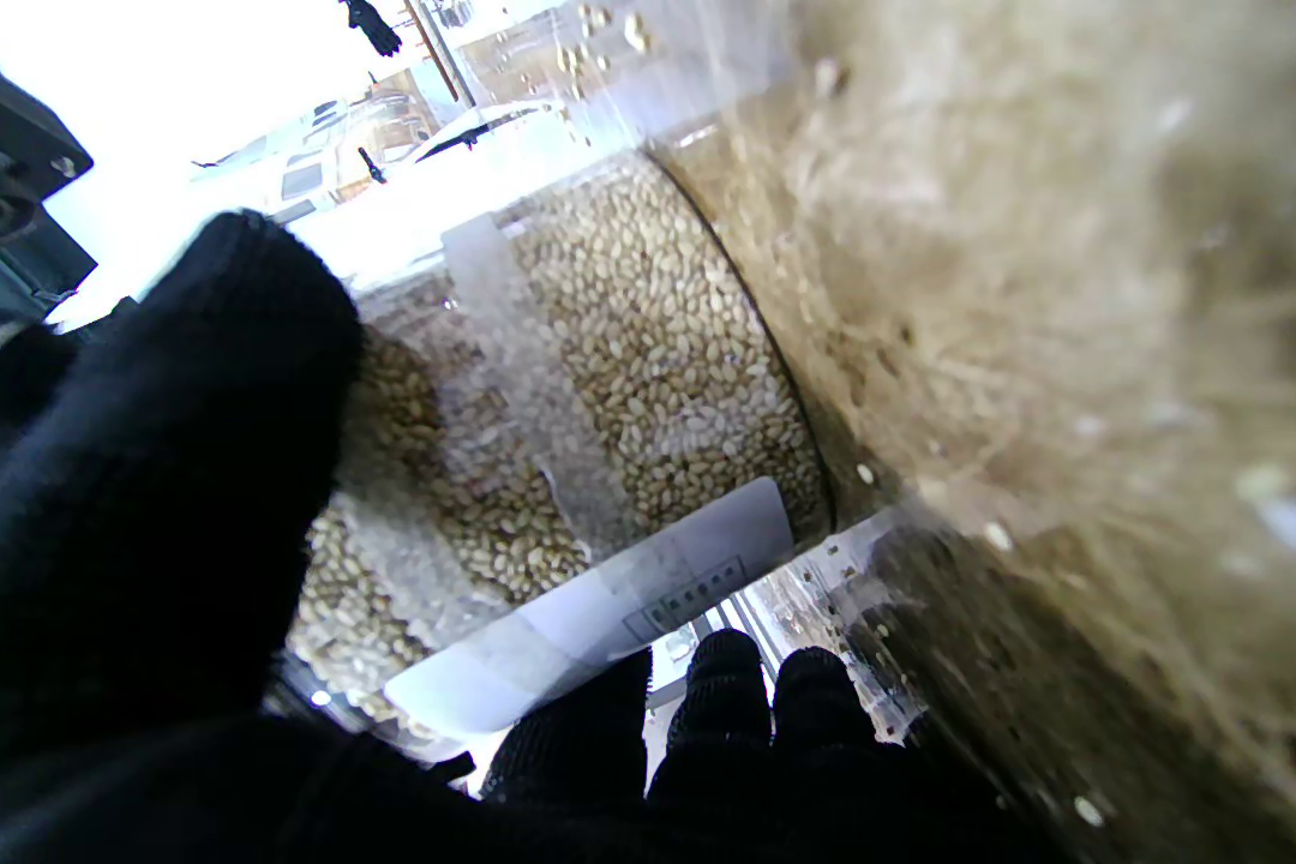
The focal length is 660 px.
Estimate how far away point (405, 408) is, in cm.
7.9
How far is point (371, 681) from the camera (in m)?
0.084
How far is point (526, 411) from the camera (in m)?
0.081
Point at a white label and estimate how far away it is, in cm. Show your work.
Location: (543, 649)
Edges: (417, 720), (786, 516)
Size in the image = sqrt((786 - 417)**2 + (720 - 516)**2) = 422 px
True size ~ 5.8 cm
Depth = focal length * true size / size in the image = 660 * 5.8 / 422 = 9.1 cm
